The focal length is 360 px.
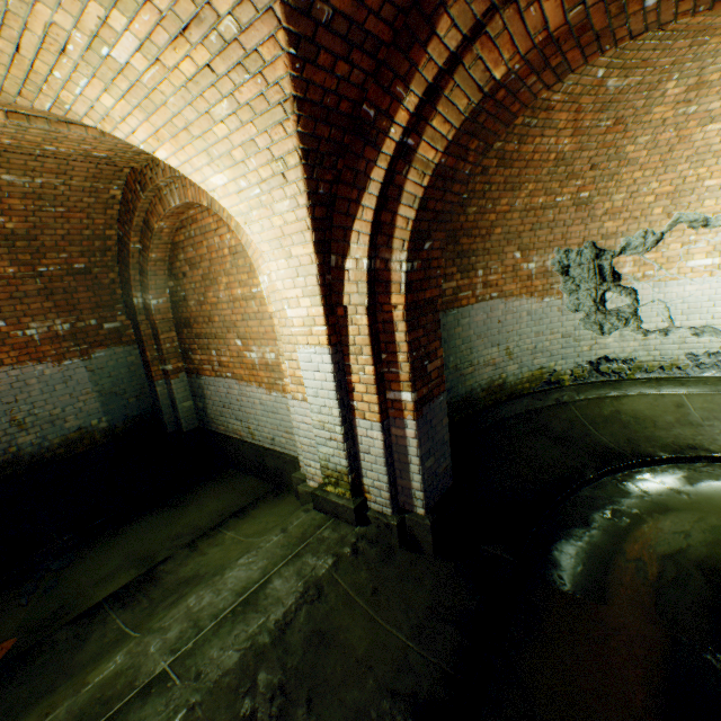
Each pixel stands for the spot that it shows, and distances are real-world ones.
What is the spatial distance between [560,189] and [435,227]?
315cm

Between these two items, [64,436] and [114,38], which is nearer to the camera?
[114,38]

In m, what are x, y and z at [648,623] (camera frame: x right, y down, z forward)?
(2.29, 2.09, 2.87)

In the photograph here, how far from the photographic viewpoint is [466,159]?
113 inches

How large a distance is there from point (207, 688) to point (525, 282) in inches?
231

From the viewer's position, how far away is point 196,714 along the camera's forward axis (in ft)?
7.38

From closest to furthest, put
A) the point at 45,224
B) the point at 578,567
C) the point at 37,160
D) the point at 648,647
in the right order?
the point at 648,647 < the point at 578,567 < the point at 37,160 < the point at 45,224

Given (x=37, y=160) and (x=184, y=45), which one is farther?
(x=37, y=160)

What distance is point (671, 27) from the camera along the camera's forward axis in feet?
10.5

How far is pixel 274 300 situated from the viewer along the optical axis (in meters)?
3.88

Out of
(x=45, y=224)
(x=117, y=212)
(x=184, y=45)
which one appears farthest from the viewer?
(x=117, y=212)

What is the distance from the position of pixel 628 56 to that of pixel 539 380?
418 centimetres

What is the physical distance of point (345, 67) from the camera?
234 cm

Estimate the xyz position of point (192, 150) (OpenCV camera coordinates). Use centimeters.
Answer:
(-138, -172, 295)

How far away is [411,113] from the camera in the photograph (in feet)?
8.15

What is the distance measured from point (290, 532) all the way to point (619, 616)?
9.75 ft

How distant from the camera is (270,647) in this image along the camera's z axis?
8.65ft

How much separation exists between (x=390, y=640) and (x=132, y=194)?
6.27 metres

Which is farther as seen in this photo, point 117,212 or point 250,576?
point 117,212

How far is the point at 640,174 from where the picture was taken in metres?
5.02

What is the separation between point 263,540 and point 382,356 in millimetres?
2275

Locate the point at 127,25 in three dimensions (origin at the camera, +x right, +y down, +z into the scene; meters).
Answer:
(-1.38, -1.99, 2.14)

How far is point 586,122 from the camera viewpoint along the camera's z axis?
436 centimetres
